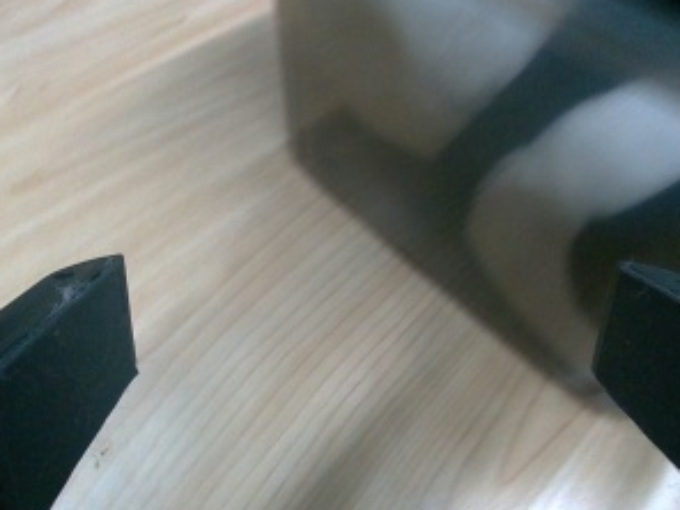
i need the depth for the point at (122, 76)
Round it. 26 cm
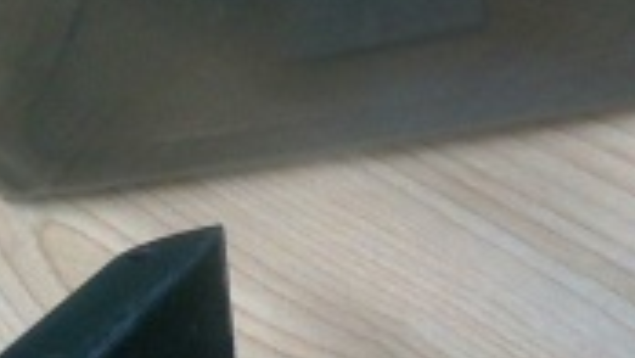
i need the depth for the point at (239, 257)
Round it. 16 cm
